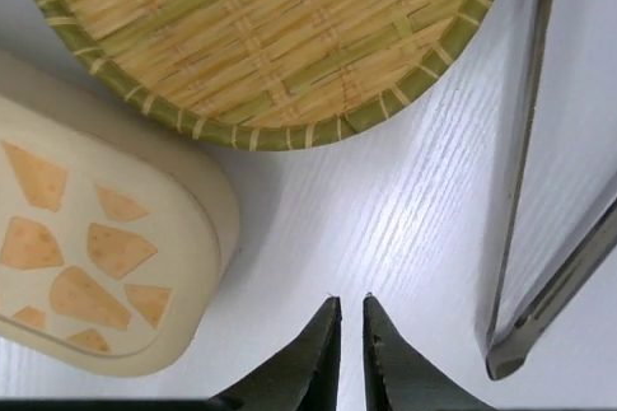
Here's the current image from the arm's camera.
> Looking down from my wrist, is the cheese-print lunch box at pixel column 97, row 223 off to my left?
yes
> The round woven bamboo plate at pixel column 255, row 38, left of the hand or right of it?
I'm going with left.
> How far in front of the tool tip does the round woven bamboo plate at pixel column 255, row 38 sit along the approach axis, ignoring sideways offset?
10.0 cm.
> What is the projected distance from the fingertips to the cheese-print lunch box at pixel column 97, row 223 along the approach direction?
Still 4.1 cm.
